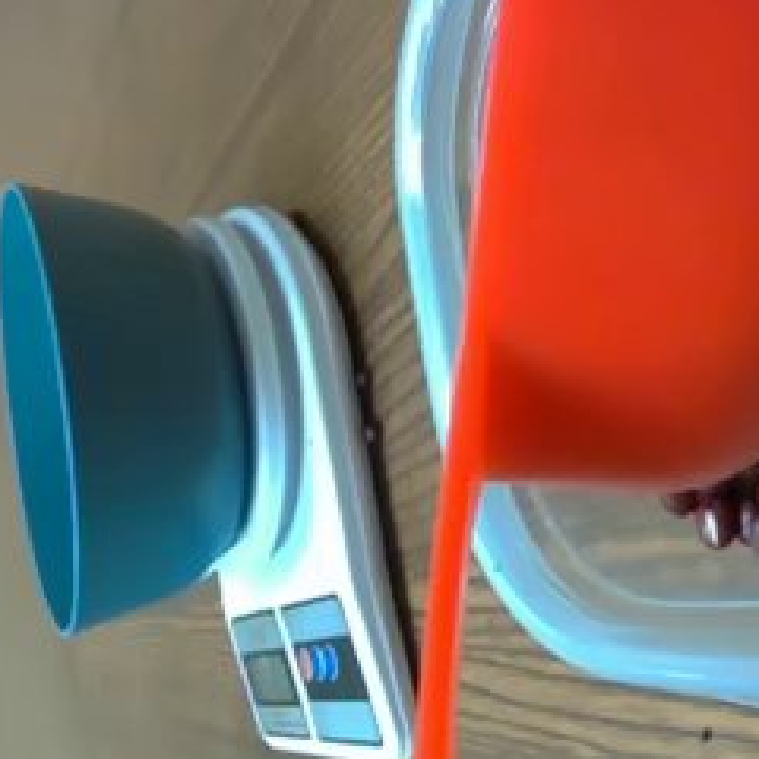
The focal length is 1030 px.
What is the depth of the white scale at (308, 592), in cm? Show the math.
Physical span ≈ 21.1 cm
Edge pixels: (236, 208), (337, 756)
Span in pixels = √((337 - 236)² + (756 - 208)²) = 557 px
Distance from the camera = focal length · physical span / span in pixels = 1030 · 21.1 / 557 = 39.0 cm
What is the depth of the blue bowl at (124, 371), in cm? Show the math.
Physical span ≈ 13.5 cm
Edge pixels: (102, 205), (152, 600)
Span in pixels = √((152 - 102)² + (600 - 205)²) = 398 px
Distance from the camera = focal length · physical span / span in pixels = 1030 · 13.5 / 398 = 34.9 cm
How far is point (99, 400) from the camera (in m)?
0.31
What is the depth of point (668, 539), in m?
0.16
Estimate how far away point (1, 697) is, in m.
1.09
